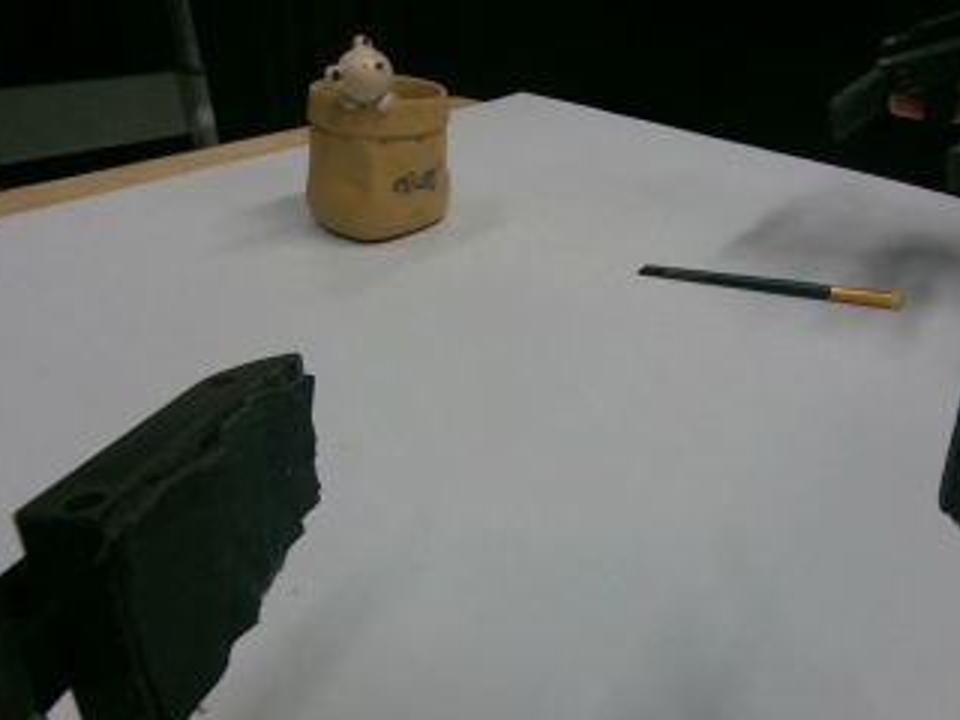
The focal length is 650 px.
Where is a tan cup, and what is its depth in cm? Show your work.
Location: (379, 184)
Edge pixels: (310, 159), (445, 159)
Span in pixels = 445 - 310 = 135 px
Actual span ≈ 7.6 cm
Distance from the camera = focal length · actual span / span in pixels = 650 · 7.6 / 135 = 36.6 cm
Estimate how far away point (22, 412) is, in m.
0.235
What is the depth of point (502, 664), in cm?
17.4
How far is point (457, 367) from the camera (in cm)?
28.5
